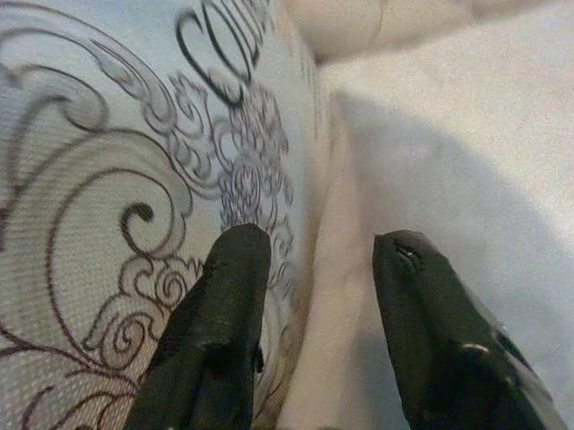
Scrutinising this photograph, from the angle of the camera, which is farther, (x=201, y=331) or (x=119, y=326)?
(x=119, y=326)

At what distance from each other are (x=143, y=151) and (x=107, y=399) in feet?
0.22

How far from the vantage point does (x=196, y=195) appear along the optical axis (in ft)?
0.41

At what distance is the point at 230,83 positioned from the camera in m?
0.16

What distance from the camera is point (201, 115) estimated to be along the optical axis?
0.14 metres

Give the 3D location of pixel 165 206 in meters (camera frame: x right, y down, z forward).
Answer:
(-0.039, -0.003, 0.112)

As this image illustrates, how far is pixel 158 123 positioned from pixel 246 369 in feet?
0.27

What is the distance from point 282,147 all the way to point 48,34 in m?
0.13

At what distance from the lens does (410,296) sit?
74mm

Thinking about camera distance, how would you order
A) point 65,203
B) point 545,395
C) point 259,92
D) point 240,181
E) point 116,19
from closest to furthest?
point 545,395, point 65,203, point 116,19, point 240,181, point 259,92

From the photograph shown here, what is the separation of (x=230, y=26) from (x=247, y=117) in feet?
0.16

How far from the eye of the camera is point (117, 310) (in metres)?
0.10

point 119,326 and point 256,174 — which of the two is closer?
point 119,326

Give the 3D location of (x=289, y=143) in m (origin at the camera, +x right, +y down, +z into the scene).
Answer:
(-0.001, -0.042, 0.212)

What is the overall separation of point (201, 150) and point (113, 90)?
37 millimetres

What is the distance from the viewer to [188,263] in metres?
0.12

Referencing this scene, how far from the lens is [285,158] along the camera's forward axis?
0.20 m

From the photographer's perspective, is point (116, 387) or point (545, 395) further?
point (116, 387)

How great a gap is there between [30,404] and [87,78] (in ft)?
0.26

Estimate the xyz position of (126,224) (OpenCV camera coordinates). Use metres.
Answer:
(-0.046, 0.002, 0.100)

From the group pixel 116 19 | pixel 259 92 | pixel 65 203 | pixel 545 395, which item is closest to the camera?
pixel 545 395

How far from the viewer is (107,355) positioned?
9.2cm

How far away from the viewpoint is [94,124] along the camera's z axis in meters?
0.10
